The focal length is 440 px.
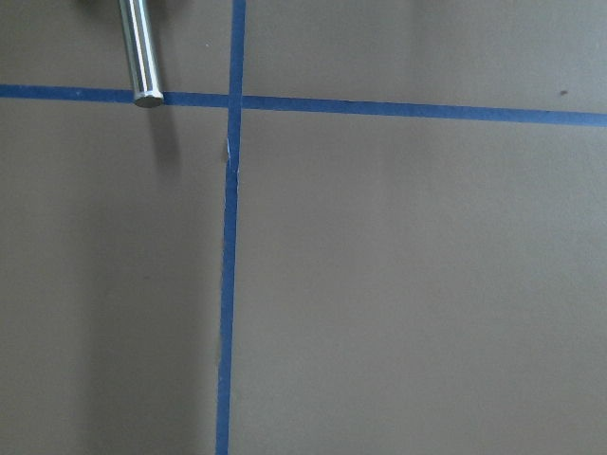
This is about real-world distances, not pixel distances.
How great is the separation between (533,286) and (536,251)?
29mm

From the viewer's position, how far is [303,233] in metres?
0.35

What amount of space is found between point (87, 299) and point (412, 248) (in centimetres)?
25.7

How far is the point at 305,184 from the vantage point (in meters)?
0.34

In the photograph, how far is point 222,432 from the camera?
0.35 metres

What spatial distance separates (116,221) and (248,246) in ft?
0.34

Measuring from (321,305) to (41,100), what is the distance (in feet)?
0.88

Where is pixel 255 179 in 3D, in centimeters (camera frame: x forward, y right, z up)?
(34.3, -3.8, 3.6)

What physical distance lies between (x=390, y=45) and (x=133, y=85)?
0.20 meters

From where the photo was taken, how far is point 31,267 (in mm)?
337

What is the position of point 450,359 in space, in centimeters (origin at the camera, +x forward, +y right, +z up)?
(35.3, 11.8, -10.8)

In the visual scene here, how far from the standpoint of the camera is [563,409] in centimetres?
35.9

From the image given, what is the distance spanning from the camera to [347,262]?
0.35 meters

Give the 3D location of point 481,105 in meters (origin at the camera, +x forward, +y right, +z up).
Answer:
(0.350, 0.141, 0.096)

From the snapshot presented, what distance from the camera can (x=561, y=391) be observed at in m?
0.36

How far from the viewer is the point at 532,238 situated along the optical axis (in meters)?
0.35

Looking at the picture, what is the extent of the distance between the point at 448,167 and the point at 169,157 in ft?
0.72

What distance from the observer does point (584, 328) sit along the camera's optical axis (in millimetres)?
358
